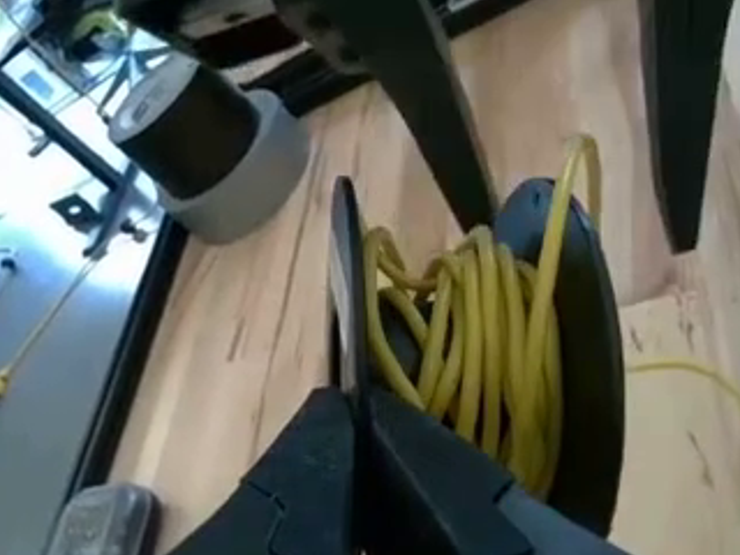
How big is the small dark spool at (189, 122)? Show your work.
Real span ≈ 10.2 cm
Endpoints: (142, 170), (229, 83)
Apparent span = √((229 - 142)² + (170 - 83)²) = 123 px
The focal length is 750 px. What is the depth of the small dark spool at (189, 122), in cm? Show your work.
Distance from the camera = focal length × real span / apparent span = 750 × 10.2 / 123 = 62.2 cm
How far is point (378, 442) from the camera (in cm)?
8.7
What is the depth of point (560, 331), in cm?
12.5
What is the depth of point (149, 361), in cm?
63.7
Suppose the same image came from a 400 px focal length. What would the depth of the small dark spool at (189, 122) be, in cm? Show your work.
Distance from the camera = focal length × real span / apparent span = 400 × 10.2 / 123 = 33.2 cm
